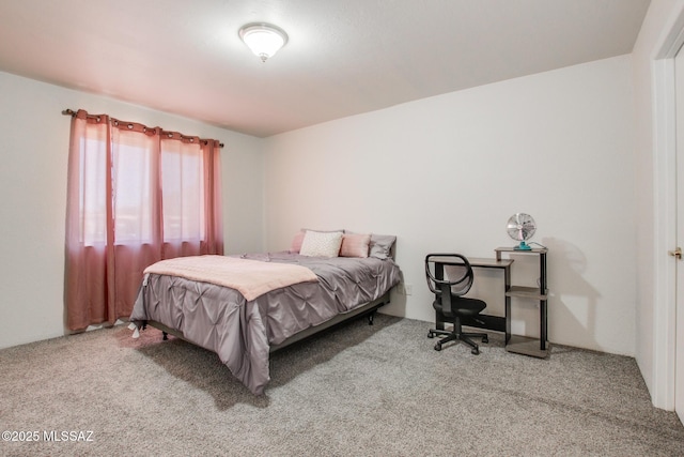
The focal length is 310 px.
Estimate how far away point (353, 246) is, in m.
3.715
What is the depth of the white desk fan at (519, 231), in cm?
273.6
